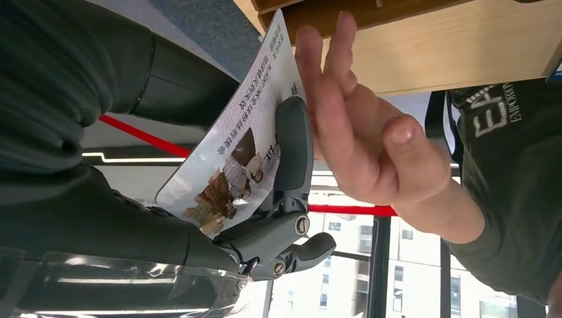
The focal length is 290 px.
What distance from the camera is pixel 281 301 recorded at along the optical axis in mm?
3625

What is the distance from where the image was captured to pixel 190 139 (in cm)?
345.8

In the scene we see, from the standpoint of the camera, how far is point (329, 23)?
0.773 feet

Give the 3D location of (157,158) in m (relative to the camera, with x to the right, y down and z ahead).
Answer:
(-1.645, -0.056, 3.810)

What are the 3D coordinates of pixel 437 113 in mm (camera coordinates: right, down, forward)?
(512, -160, 923)

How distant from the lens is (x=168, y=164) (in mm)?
3727

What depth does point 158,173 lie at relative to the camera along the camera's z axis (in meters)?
3.737

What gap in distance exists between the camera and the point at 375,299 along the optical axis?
2974 mm

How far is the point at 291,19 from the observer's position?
0.257 m

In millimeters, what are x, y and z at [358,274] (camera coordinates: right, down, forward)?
(912, 1309, 3328)

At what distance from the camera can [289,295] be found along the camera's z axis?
3.618 meters

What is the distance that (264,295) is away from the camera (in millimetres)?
3688
